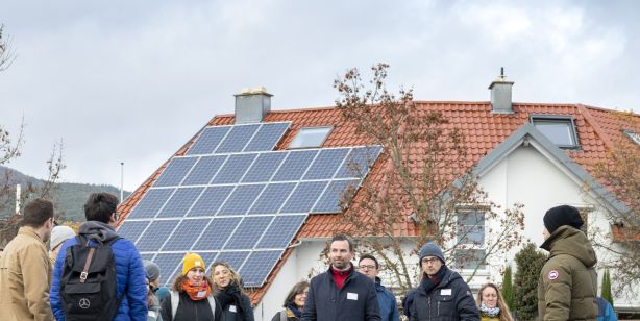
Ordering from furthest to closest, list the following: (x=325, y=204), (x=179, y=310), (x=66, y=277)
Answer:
(x=325, y=204), (x=179, y=310), (x=66, y=277)

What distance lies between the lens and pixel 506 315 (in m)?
15.0

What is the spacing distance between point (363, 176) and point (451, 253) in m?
3.55

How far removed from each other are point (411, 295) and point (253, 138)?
86.3 ft

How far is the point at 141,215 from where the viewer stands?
37156mm

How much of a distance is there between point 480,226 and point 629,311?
4.85m

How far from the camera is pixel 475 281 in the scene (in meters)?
33.3

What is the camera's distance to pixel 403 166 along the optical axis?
93.9ft

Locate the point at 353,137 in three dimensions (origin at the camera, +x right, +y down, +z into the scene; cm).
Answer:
(91, -63, 3706)

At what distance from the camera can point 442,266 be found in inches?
492

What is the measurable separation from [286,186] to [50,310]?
2378 centimetres

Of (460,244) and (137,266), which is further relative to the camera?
(460,244)

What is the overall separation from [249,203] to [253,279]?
3.82 metres

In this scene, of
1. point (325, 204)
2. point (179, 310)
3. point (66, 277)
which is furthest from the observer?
point (325, 204)

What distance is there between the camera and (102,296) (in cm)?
1066

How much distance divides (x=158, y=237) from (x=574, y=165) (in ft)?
35.0

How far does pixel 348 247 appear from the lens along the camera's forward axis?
11953 millimetres

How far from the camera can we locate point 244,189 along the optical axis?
36219 mm

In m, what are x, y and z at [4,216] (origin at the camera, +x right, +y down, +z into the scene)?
(-6.87, 1.22, 30.20)

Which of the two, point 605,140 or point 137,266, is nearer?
point 137,266

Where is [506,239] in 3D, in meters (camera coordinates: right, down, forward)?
(4.08, 1.73, 30.41)

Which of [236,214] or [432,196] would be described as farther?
[236,214]

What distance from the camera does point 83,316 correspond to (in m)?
10.7
